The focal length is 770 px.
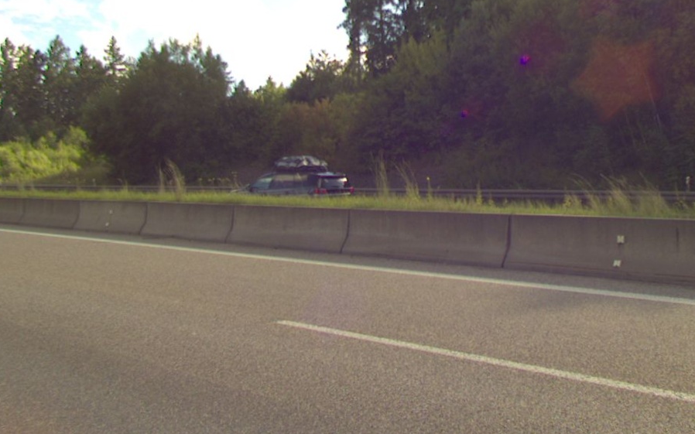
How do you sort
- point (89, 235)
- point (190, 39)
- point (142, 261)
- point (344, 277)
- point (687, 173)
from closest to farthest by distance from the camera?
point (344, 277) < point (142, 261) < point (89, 235) < point (687, 173) < point (190, 39)

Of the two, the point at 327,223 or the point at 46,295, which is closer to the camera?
the point at 46,295

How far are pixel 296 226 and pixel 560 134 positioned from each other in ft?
75.1

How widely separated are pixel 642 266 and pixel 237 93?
1982 inches

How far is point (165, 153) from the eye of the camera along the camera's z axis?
63.8 meters

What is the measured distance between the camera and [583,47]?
32.9 metres

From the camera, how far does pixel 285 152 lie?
181 ft

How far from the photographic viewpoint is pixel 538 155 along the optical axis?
3936 cm

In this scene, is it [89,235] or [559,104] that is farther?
[559,104]

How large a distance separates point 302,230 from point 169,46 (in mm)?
49587

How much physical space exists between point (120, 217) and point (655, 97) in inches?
920

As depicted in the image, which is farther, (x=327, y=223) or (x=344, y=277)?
(x=327, y=223)

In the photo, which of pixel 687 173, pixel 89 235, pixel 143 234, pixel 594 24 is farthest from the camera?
pixel 594 24

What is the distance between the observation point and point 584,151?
112 ft

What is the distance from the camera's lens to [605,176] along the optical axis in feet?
113

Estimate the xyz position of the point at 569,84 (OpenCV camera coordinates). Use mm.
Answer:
(9991, -5759, 33915)

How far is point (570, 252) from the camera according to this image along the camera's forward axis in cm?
1091

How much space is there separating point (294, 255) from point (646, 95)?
24.0 metres

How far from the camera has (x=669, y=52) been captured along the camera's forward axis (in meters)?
29.4

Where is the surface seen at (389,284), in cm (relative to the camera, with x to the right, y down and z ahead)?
(57, 86, 1023)

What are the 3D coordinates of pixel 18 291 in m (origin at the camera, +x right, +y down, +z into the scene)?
(-4.31, 0.94, 10.49)

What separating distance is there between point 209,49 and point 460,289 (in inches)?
2101

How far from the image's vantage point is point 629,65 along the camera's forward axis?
103 feet
